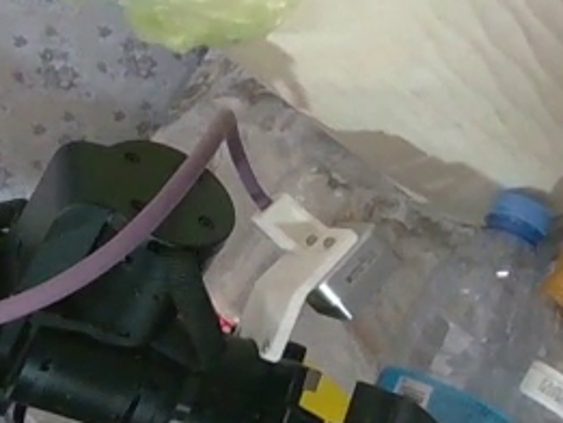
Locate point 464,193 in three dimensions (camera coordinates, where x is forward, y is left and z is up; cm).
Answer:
(47.8, -10.2, 1.1)

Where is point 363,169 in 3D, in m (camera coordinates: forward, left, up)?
(0.605, -0.058, 0.031)

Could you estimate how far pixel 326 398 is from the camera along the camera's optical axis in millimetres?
351

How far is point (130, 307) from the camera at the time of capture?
1.018 ft

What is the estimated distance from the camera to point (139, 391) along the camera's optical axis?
0.331m

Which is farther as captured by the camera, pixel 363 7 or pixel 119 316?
pixel 363 7

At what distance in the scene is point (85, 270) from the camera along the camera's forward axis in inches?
11.34

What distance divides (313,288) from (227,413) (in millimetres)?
75

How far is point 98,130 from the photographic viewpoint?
84.2cm

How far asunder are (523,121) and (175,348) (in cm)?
20.7

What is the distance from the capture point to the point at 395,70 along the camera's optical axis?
38.0 centimetres

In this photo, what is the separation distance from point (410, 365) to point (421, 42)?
190mm

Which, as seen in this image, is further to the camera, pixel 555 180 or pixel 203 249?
pixel 555 180

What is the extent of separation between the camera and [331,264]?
1.283 feet

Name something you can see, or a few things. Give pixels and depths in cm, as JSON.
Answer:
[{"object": "bin", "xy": [497, 18], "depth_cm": 36.3}]

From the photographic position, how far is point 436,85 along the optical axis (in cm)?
38.9

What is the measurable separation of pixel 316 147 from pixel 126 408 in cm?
35.3

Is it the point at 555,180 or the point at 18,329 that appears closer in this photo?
the point at 18,329
